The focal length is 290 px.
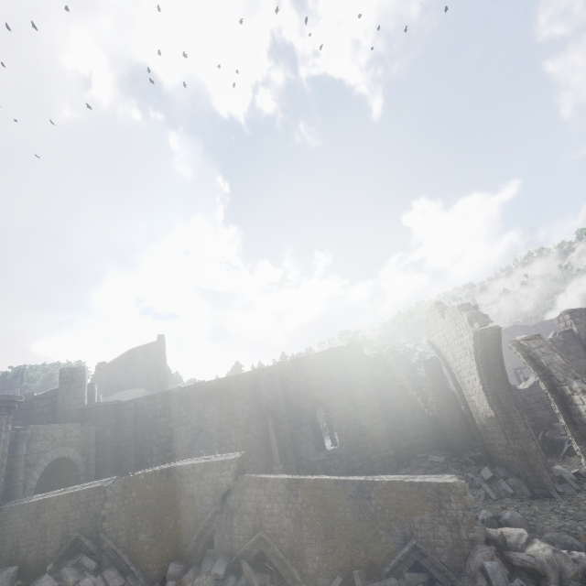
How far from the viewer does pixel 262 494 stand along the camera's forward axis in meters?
8.42

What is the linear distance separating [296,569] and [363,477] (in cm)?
288

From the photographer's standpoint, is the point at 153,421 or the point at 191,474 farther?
the point at 153,421

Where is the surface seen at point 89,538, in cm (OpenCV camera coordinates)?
(-646, 780, 930)

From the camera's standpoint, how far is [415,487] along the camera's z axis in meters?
7.81

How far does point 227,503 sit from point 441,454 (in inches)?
496

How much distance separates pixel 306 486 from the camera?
325 inches

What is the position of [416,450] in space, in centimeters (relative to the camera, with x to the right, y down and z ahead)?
(699, 897, 1664)

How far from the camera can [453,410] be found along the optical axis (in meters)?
16.2

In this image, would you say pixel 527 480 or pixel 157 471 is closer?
pixel 157 471

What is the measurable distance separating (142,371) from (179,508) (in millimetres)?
47418

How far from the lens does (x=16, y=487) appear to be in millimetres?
12133

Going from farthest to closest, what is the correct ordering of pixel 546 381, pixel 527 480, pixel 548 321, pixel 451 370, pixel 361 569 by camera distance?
1. pixel 548 321
2. pixel 451 370
3. pixel 527 480
4. pixel 546 381
5. pixel 361 569

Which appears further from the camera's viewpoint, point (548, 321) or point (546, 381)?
point (548, 321)

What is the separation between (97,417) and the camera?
58.5 feet

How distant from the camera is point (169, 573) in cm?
791

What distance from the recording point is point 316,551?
7.73 meters

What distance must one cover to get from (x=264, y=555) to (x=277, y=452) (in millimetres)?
8268

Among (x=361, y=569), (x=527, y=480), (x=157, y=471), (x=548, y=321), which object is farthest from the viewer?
(x=548, y=321)

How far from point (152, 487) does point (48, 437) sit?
9.30m

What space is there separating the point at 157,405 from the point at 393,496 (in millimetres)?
16250

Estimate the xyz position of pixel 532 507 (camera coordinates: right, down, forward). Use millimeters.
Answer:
(7668, 6876, 9383)

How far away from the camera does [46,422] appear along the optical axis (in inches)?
685
